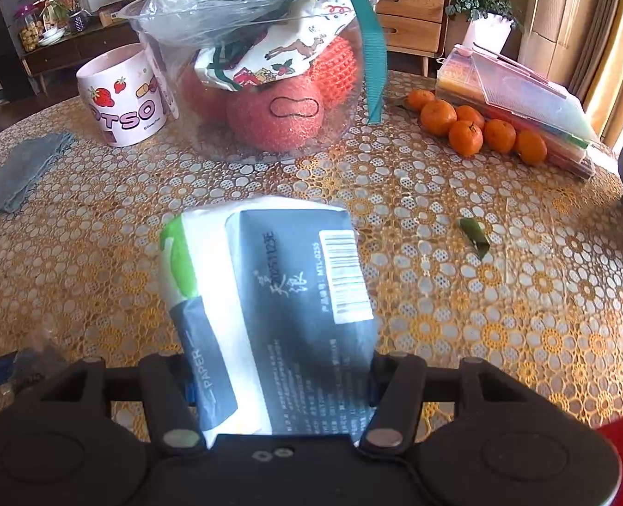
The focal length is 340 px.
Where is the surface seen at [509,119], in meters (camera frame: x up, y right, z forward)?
(0.135, 0.204, 0.291)

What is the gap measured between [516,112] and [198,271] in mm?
335

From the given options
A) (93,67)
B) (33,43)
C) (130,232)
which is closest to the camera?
(130,232)

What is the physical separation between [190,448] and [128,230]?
0.794 ft

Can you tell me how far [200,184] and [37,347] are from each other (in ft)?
0.620

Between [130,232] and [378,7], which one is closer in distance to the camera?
[130,232]

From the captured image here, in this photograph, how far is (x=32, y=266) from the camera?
0.229 m

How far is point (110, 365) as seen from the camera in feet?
0.601

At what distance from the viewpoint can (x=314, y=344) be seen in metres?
0.099

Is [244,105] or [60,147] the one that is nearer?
[244,105]

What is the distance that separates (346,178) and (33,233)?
0.299 meters

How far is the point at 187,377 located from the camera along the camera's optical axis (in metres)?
0.088

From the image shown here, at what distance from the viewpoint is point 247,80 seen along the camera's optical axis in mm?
239

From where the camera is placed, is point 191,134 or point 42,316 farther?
point 191,134

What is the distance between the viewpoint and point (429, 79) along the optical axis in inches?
15.80

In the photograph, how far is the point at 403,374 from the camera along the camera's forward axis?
0.276 feet

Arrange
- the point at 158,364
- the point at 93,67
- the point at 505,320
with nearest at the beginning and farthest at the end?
1. the point at 158,364
2. the point at 505,320
3. the point at 93,67

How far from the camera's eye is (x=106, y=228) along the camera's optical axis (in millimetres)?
252

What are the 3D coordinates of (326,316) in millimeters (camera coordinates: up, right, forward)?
(-18, 5, 100)

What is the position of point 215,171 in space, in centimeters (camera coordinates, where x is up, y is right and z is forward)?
(7.2, -8.3, 28.8)

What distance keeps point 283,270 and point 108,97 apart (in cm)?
30.0

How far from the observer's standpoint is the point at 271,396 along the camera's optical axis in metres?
0.096

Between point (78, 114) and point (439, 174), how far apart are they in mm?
480
